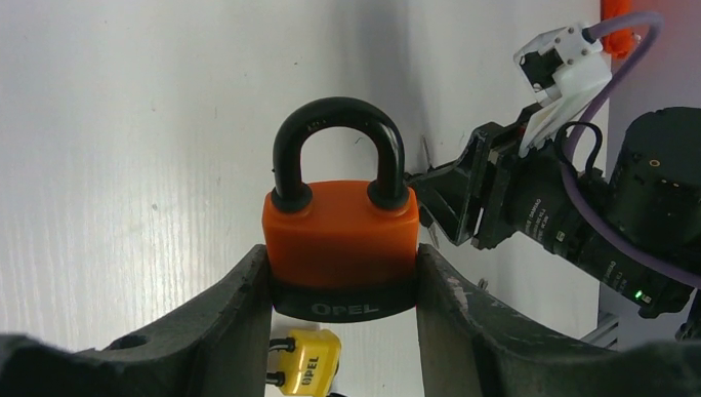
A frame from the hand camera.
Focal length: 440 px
shallower of point (382,72) and point (676,237)	point (676,237)
shallower of point (100,335) and point (479,239)	point (100,335)
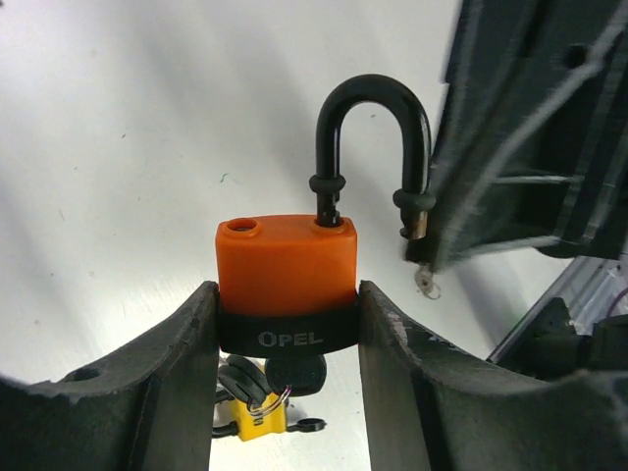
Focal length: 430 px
shallower of point (271,274) and point (373,62)	point (271,274)
shallower of point (595,156) and point (34,224)	point (595,156)
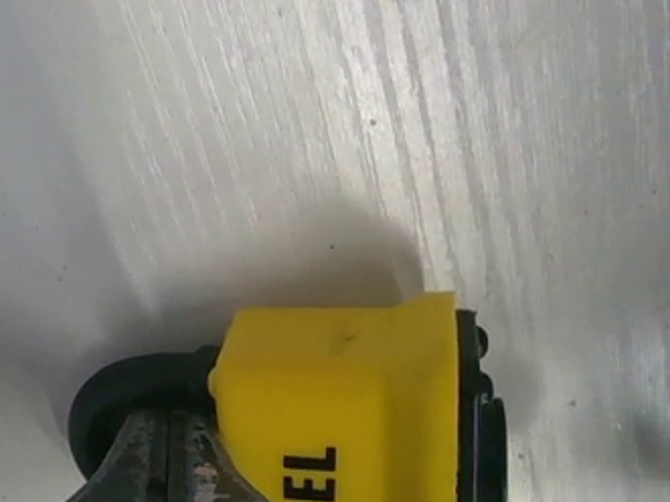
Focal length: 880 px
shallower of point (108,405) and point (134,500)	point (134,500)
